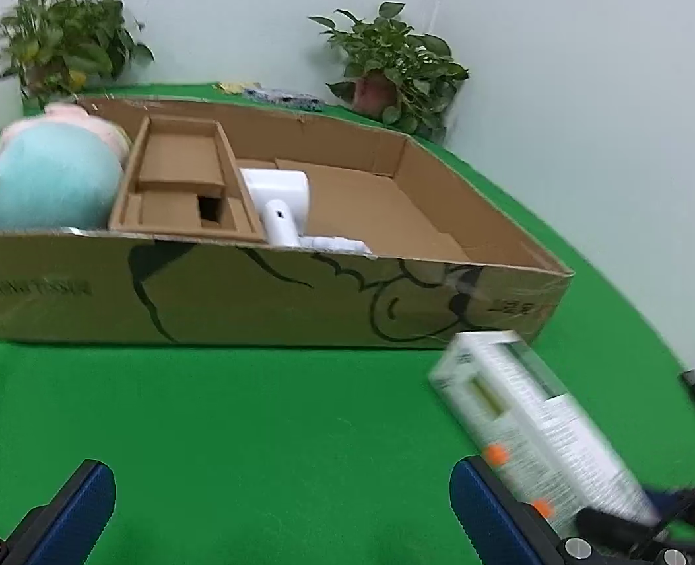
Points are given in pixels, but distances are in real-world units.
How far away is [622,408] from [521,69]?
87.2 cm

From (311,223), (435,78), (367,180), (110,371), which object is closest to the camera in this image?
(110,371)

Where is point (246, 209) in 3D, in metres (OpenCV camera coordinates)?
(-0.059, -0.045, 0.236)

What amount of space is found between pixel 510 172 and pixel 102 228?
3.136 feet

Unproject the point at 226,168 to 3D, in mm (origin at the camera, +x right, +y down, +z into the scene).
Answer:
(-96, -96, 315)

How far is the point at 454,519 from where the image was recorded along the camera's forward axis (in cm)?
17.9

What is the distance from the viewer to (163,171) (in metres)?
0.31

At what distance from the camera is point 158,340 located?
217 millimetres

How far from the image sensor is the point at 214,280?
0.21 meters

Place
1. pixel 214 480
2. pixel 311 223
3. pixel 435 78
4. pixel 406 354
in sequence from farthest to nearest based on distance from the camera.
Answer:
pixel 435 78
pixel 311 223
pixel 406 354
pixel 214 480

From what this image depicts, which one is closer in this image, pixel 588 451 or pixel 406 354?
pixel 588 451

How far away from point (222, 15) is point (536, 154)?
964mm

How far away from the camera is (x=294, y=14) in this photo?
3.565 feet

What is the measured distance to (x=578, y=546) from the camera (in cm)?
6.3

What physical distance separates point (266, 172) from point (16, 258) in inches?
8.47

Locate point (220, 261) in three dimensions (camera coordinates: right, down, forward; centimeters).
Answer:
(-6.5, -1.2, 20.0)

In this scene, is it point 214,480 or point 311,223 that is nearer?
point 214,480

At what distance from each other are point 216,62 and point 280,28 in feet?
0.77

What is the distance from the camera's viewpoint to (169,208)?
28.1 centimetres

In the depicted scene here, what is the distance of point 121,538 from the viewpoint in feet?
0.40

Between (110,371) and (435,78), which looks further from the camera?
(435,78)

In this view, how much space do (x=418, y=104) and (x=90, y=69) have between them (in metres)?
0.87

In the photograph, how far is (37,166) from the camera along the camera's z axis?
166mm
